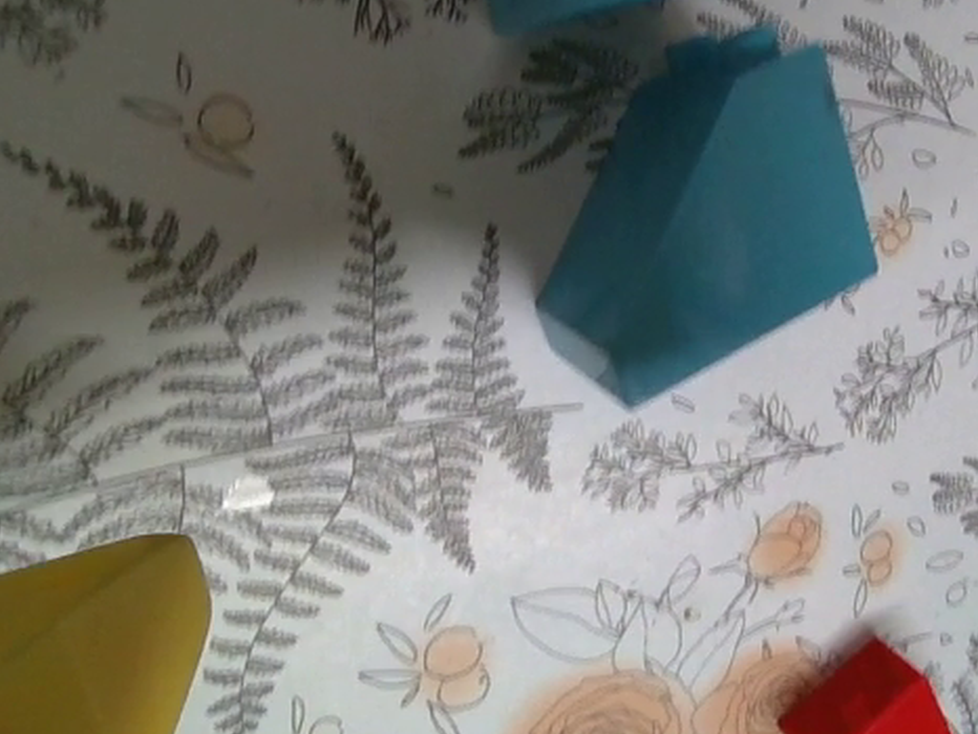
> Suppose the red lego located at 874,716 was the goal and the gripper had been traveling to the left as the camera sees it. Has it stopped short or overshot?
Overshot
> Which direction, right or left, in the image should the light blue lego located at 720,225 be carried to place it onto the red lego located at 874,716?
Right
> Nudging the light blue lego located at 720,225 so it sits further from the image's vertical centre line means moving it which way, left or right?
Right
> If this image loads line by line from the bottom up, which of the light blue lego located at 720,225 or the red lego located at 874,716 appears on screen first?
The red lego
